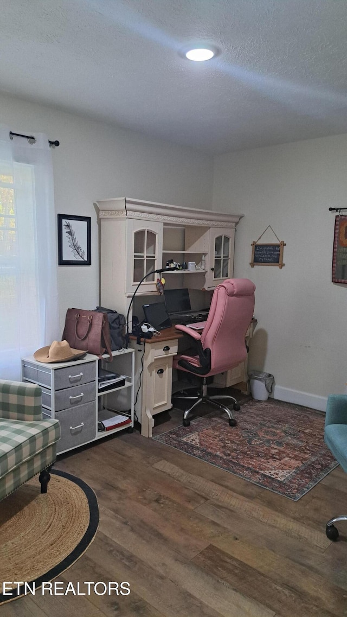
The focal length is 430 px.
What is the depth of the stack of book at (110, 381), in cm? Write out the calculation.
Edge pixels: (97, 380), (125, 380)
Actual size ≈ 21.1 cm
Apparent size = 125 − 97 = 28 px
Depth = focal length × actual size ÷ apparent size = 430 × 21.1 ÷ 28 = 324.0 cm
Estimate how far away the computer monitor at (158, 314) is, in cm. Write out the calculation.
Edge pixels: (150, 303), (159, 330)
Actual size ≈ 24.4 cm
Apparent size = √((159 − 150)² + (330 − 303)²) = 28 px
Depth = focal length × actual size ÷ apparent size = 430 × 24.4 ÷ 28 = 374.7 cm
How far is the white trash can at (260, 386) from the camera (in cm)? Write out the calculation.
Edge pixels: (262, 372), (262, 401)
Actual size ≈ 29.0 cm
Apparent size = 401 − 372 = 29 px
Depth = focal length × actual size ÷ apparent size = 430 × 29.0 ÷ 29 = 430.0 cm
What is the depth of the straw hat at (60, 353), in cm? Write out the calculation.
Edge pixels: (33, 355), (86, 351)
Actual size ≈ 35.9 cm
Apparent size = √((86 − 33)² + (355 − 351)²) = 53 px
Depth = focal length × actual size ÷ apparent size = 430 × 35.9 ÷ 53 = 291.3 cm
